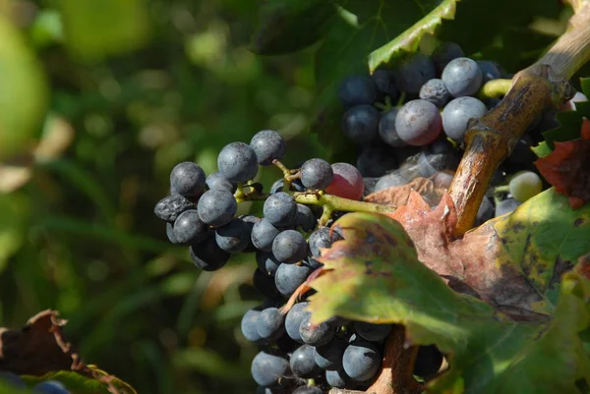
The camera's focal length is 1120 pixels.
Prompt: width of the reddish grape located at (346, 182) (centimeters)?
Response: Around 1.2 cm, I'd say.

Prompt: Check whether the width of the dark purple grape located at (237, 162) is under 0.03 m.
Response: Yes.

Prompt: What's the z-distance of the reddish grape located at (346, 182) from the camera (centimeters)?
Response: The depth is 36.4 cm.

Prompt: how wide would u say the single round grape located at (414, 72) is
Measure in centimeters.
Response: Approximately 1.5 cm.

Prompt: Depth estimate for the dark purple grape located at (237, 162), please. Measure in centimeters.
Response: Maybe 35.0 cm.

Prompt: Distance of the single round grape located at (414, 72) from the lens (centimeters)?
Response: 39.2 cm, roughly.

